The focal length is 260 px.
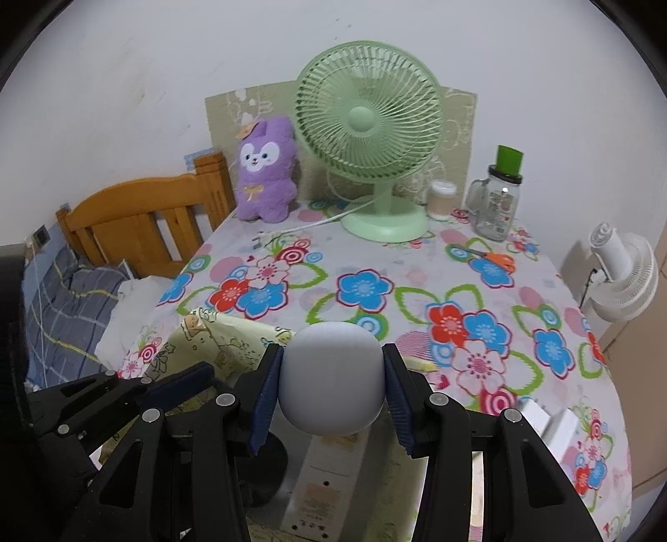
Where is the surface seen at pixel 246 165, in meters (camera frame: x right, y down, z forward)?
(-0.169, -0.240, 0.452)

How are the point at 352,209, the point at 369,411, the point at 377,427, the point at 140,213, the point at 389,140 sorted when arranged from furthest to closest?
the point at 140,213, the point at 352,209, the point at 389,140, the point at 377,427, the point at 369,411

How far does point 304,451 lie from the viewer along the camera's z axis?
17.7cm

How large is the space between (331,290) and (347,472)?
23.6 centimetres

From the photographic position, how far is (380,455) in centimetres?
16.8

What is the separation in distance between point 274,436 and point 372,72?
402 millimetres

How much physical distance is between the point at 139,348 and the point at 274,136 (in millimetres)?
444

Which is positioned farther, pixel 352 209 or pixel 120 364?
pixel 352 209

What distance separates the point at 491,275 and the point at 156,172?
2.725 feet

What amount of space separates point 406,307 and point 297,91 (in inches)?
13.25

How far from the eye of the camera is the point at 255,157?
1.457 ft

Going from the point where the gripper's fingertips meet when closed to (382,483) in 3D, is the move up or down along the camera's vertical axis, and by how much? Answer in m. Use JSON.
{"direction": "down", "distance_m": 0.105}

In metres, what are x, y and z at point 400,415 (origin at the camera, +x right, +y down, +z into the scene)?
(0.024, 0.045, 0.079)

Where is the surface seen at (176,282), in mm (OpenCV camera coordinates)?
(-263, -6, 380)

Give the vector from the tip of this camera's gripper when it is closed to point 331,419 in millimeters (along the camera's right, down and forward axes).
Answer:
(-1, 18, -34)

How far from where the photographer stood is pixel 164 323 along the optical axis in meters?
0.312

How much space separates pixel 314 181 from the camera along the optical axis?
55.4cm

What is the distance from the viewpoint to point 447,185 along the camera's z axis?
17.92 inches

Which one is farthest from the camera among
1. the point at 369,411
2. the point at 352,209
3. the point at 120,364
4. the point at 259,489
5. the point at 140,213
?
the point at 140,213

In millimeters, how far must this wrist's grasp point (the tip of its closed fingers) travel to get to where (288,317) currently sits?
198

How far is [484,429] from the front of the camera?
63mm

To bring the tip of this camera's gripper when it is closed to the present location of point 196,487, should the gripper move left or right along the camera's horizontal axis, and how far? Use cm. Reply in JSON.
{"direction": "left", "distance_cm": 3.3}

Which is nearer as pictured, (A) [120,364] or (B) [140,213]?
(A) [120,364]

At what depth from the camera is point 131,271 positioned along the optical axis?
73.4 cm

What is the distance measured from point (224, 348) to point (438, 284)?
0.292m

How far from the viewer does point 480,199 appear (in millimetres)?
423

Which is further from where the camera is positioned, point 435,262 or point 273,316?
point 435,262
